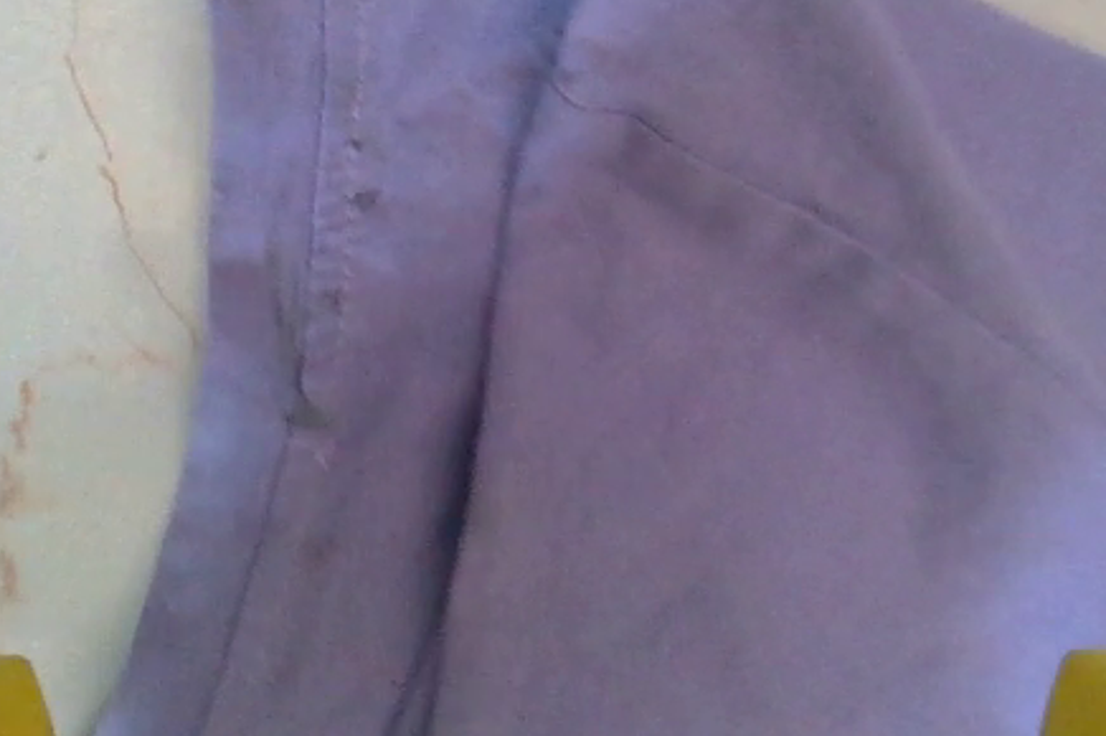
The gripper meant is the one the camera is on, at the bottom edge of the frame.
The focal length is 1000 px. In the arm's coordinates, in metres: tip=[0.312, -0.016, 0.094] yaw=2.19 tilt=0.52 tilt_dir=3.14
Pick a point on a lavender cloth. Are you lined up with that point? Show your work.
Lavender cloth: at (744, 348)
Spot straight below the gripper: (400, 531)
Offset right in the image: about 0.064 m
Offset up in the image: about 0.028 m
Image right, in the arm's axes = (cos(yaw), sin(yaw)) = (cos(2.19), sin(2.19)) = (-0.580, 0.814)
Image up, in the arm's axes = (-sin(yaw), cos(yaw)) = (-0.814, -0.580)
Move = offset right * image right + offset up * image up = 0.064 * (-0.580, 0.814) + 0.028 * (-0.814, -0.580) = (-0.060, 0.036) m
Target = tip + move = (0.312, -0.016) + (-0.060, 0.036) = (0.252, 0.020) m
Length of the move = sqrt((-0.060)^2 + 0.036^2) = 0.070 m
Lined up (within 0.02 m)? 0.070 >= 0.02, so no
